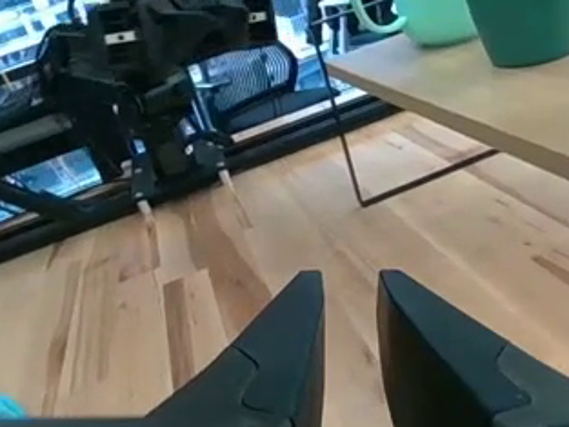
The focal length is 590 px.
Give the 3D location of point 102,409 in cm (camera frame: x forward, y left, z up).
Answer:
(42.1, 12.8, -13.8)

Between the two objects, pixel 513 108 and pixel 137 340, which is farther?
pixel 137 340

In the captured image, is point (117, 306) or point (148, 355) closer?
point (148, 355)

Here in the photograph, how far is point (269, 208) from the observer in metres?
0.648

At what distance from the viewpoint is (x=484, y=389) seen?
64 mm

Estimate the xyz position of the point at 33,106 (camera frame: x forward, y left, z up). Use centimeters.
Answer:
(126.2, 53.5, 23.0)

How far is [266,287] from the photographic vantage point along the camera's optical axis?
500 mm

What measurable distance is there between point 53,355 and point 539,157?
16.78 inches

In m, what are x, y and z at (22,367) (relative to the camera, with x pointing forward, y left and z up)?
(0.502, 0.219, -0.129)

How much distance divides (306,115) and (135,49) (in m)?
0.341

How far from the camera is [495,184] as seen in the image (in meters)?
0.540

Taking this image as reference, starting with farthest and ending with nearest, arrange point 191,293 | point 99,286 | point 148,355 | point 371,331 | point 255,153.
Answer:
1. point 255,153
2. point 99,286
3. point 191,293
4. point 148,355
5. point 371,331

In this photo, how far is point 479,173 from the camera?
573 millimetres

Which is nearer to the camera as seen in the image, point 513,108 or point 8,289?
point 513,108

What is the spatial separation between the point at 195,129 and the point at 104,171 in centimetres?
52.6

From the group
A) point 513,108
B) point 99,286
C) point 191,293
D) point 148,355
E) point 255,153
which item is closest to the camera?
point 513,108

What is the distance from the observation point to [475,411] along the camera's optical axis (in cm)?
6.2

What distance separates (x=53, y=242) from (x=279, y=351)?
74.4cm

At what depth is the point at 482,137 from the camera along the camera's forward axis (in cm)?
28.8

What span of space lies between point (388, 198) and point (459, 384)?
1.724ft

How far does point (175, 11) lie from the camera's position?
1.828 ft

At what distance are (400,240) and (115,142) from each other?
2.883 feet

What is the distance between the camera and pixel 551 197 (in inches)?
19.29
